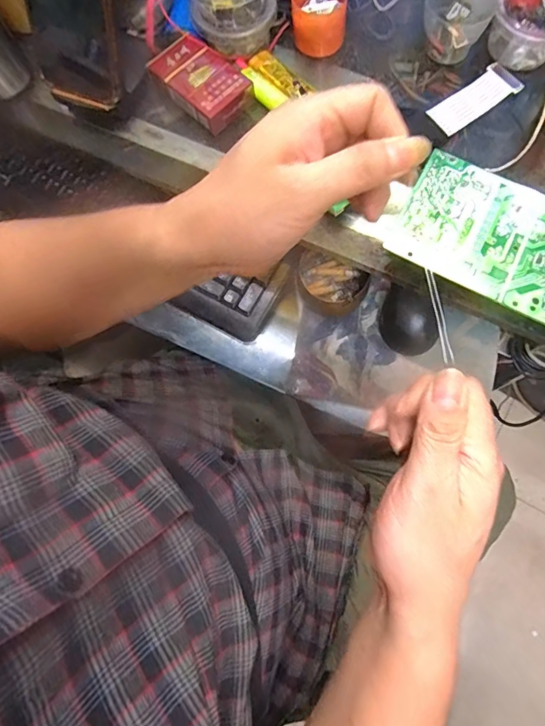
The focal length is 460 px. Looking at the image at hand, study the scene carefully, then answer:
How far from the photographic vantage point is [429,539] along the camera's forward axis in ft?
0.746

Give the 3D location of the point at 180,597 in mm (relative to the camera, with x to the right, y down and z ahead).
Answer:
(-58, 152, 304)

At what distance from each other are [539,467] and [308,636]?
896mm

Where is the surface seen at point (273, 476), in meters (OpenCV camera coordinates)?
(0.002, 0.123, 0.496)

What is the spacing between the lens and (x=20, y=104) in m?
0.468

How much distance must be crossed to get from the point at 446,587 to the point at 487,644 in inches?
40.46

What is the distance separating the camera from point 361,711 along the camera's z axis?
10.96 inches

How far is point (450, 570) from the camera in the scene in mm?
229

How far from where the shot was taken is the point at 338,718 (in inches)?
11.67

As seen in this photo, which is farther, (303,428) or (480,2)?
(303,428)

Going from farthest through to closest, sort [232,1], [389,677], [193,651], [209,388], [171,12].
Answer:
[209,388] > [171,12] > [232,1] > [193,651] > [389,677]

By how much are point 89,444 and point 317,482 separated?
300 mm

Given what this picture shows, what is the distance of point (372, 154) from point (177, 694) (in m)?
0.331

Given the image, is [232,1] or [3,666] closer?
[3,666]

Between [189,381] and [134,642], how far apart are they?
13.26 inches

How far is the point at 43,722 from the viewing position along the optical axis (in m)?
0.230

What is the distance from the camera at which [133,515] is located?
306mm

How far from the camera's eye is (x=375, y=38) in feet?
1.486

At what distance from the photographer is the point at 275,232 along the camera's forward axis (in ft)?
0.759

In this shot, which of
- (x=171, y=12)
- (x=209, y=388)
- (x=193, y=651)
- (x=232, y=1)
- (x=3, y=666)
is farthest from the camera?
(x=209, y=388)

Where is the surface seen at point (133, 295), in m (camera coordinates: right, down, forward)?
(-0.091, -0.045, 0.308)

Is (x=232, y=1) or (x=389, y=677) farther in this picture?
(x=232, y=1)

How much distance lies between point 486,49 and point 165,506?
52.2 centimetres
